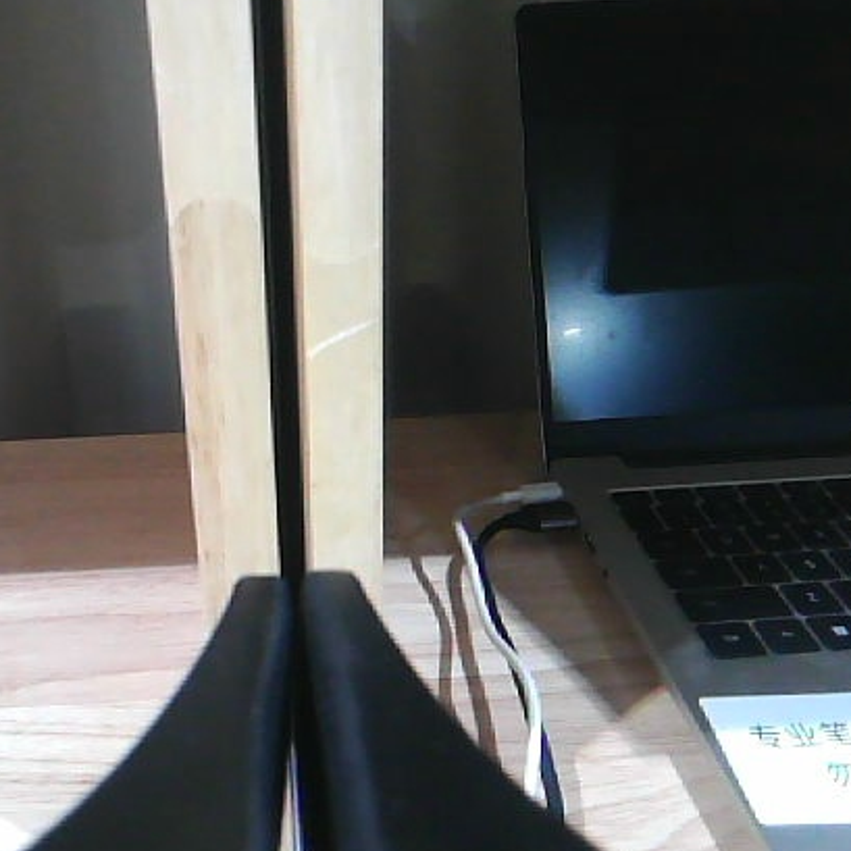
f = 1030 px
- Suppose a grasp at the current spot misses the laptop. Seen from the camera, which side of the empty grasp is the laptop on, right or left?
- Right.
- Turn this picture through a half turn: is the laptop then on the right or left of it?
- Left.
